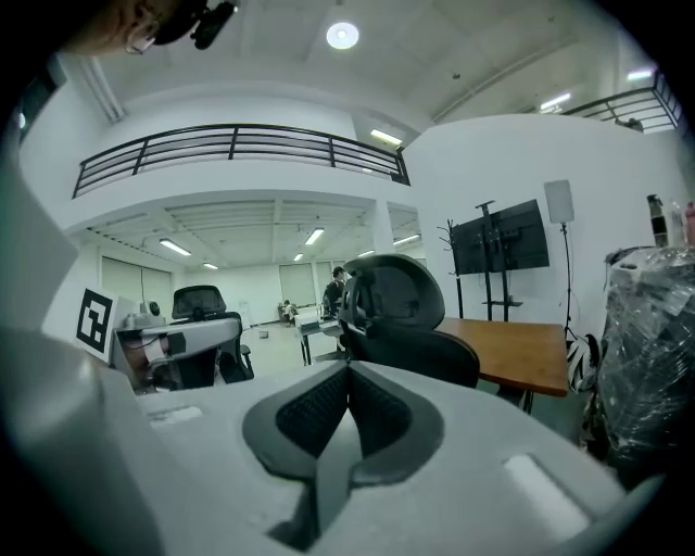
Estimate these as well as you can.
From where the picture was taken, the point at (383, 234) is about 2.42 m away.
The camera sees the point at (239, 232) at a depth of 3.14 m.
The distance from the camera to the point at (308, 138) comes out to 2.15 m.
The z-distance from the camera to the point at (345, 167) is 2.44 m.
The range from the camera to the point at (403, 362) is 0.32 m.
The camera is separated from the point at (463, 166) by 1.87 m.
